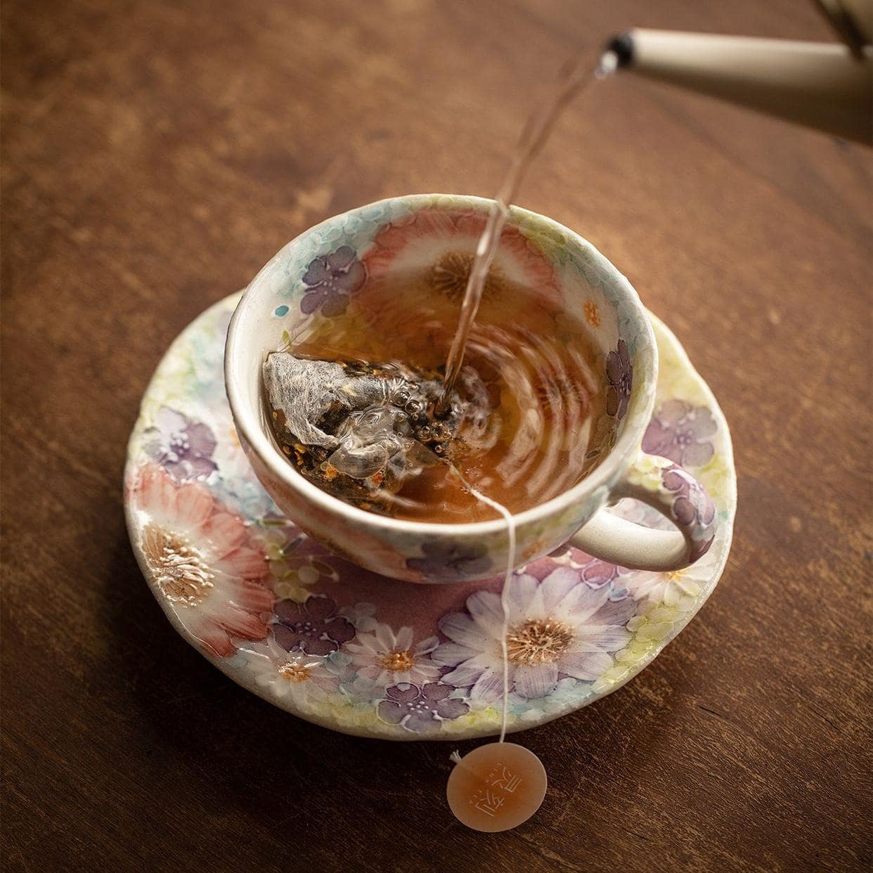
Query: is the floral saucer at (386,621) over 6.6 centimeters wide
Answer yes or no.
Result: Yes
Query: is the tea bag tag at (496,786) over 4.6 centimeters wide
Answer yes or no.
Result: No
Query: Taking depth into account, what's the distance between the tea bag tag at (496,786) and the tea bag at (367,422) (centimeters)?
Result: 9.4 centimeters
